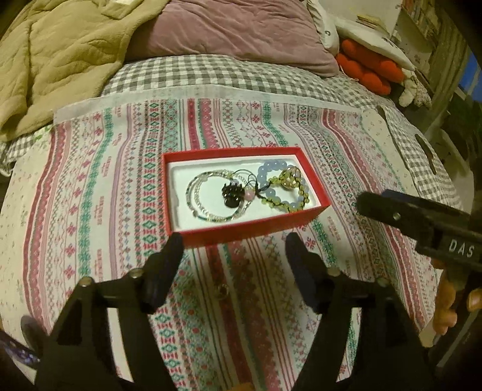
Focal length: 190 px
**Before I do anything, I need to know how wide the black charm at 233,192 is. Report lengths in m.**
0.022

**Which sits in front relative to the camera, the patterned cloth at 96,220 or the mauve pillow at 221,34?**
patterned cloth

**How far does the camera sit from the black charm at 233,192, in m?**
0.188

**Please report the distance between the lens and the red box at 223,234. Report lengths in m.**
0.174

